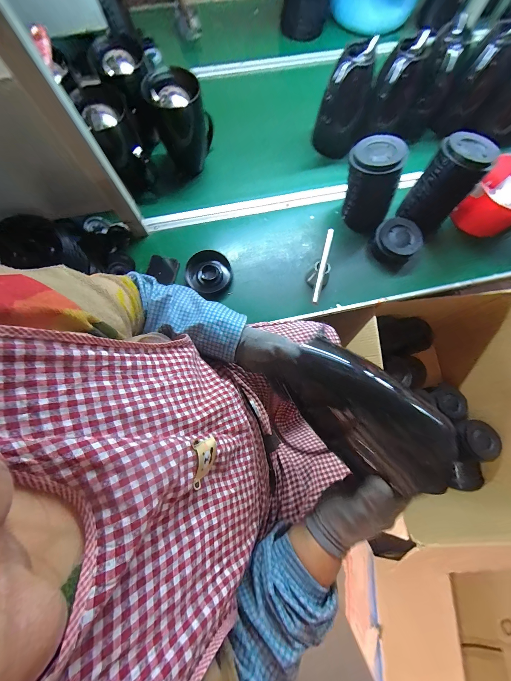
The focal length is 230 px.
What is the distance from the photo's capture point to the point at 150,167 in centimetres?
61.1

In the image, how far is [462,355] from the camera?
0.834 meters

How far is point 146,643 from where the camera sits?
0.165 m

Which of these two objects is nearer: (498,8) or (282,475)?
(282,475)

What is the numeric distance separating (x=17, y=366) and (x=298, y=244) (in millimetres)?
640

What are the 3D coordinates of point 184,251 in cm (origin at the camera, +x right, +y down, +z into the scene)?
(-19.3, -24.1, 63.1)

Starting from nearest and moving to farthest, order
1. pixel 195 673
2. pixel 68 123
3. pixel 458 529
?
1. pixel 195 673
2. pixel 68 123
3. pixel 458 529

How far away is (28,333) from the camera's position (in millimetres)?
177

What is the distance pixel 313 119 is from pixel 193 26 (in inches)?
23.14

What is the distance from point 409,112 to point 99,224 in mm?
906

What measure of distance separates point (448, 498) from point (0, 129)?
1.485 m

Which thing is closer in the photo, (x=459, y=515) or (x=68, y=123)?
(x=68, y=123)

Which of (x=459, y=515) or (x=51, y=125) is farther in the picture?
(x=459, y=515)

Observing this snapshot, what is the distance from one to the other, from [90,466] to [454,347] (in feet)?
3.549

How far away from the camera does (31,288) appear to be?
0.215 meters

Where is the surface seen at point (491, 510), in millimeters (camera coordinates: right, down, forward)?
(713, 516, 706)

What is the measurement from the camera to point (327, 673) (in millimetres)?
1092

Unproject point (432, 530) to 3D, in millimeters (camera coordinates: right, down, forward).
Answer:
(596, 638, 785)

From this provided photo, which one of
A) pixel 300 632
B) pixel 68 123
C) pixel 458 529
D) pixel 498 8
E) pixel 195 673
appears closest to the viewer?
pixel 195 673

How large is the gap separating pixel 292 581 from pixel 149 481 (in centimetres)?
23.6

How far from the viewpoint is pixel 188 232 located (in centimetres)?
64.8

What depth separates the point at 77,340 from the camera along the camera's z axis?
0.666ft

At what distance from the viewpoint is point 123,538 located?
0.160m
